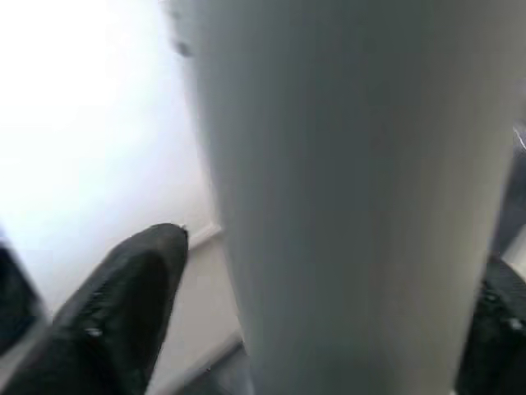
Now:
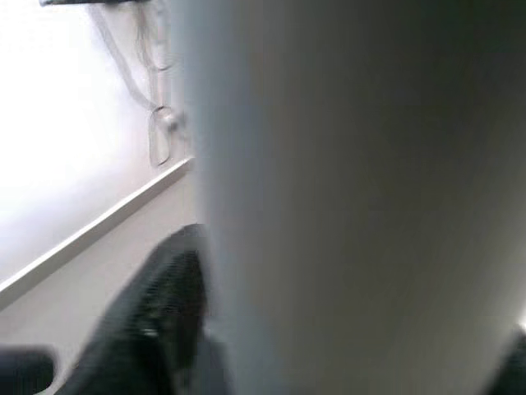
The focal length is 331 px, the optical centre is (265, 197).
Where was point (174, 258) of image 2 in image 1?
on the gripper
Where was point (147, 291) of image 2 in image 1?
on the gripper
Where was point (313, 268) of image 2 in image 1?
out of view
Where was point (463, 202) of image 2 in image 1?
out of view
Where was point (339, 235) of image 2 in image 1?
out of view
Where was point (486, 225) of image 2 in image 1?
out of view
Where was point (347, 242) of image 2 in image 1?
out of view
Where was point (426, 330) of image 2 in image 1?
out of view
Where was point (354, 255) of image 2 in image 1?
out of view
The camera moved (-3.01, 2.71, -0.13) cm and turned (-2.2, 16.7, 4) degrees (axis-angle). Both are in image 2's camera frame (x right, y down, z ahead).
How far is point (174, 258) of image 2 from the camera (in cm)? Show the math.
In image 1: it moves with the camera, so can't triangulate
Depth: about 6.7 cm
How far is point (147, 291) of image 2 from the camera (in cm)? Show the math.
In image 1: it moves with the camera, so can't triangulate
Depth: about 6.2 cm
